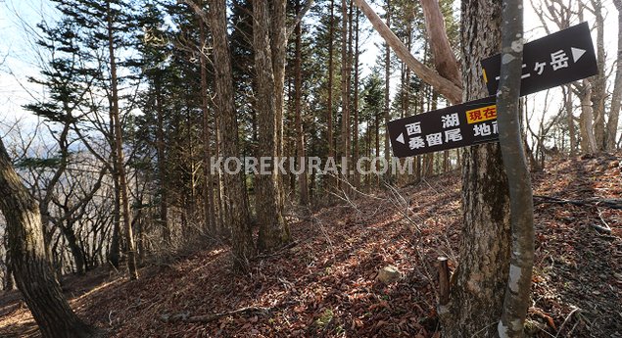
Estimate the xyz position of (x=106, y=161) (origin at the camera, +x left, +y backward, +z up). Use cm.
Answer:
(807, -1072, 31)

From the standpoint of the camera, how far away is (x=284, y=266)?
4.60 m

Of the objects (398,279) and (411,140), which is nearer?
(411,140)

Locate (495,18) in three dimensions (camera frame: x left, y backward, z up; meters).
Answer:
(-1.18, -1.74, 0.97)

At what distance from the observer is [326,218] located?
7.96 m

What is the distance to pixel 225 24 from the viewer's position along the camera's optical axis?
4.84m

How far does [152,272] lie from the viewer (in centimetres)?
795

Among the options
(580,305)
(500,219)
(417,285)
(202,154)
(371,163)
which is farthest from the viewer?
(371,163)

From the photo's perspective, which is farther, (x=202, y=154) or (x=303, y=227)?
(x=202, y=154)

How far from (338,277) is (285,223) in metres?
2.09

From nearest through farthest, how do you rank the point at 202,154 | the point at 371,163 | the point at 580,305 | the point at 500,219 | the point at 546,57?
1. the point at 546,57
2. the point at 500,219
3. the point at 580,305
4. the point at 202,154
5. the point at 371,163

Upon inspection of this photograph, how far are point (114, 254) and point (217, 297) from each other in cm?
1331

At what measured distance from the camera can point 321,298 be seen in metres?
3.46

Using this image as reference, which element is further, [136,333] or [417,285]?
[136,333]

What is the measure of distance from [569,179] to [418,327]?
4.28 m

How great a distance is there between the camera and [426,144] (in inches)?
73.0

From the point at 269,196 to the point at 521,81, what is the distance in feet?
14.5

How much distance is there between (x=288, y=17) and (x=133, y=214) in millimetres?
15238

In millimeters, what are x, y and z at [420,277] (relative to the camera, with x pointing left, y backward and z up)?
(-1243, -3080, -1232)

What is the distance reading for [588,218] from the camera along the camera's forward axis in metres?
3.17

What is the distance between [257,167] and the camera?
536 cm

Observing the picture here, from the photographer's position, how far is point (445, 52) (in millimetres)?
2812

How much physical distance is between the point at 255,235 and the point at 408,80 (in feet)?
42.0
